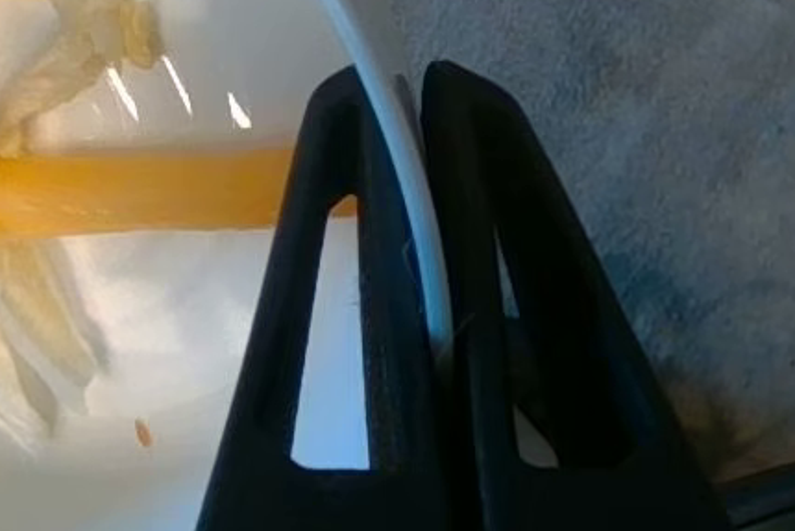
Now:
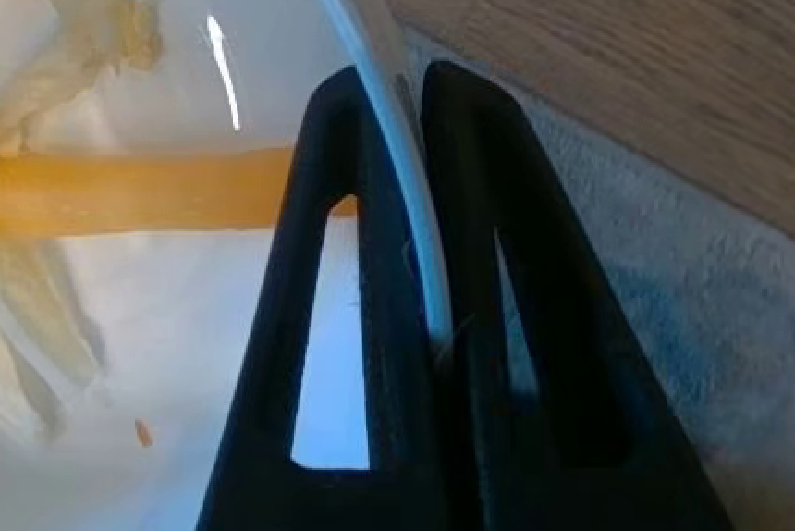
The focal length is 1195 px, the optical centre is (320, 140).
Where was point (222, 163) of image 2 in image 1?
moved
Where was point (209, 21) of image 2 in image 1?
moved
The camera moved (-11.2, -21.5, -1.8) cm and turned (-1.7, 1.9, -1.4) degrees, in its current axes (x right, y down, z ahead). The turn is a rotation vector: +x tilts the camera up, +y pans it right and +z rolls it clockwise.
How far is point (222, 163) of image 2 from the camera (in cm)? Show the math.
Match in image 1: it moved, so can't triangulate
Estimated depth: about 13.8 cm
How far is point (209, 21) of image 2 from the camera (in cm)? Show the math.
Match in image 1: it moved, so can't triangulate
Estimated depth: about 13.5 cm
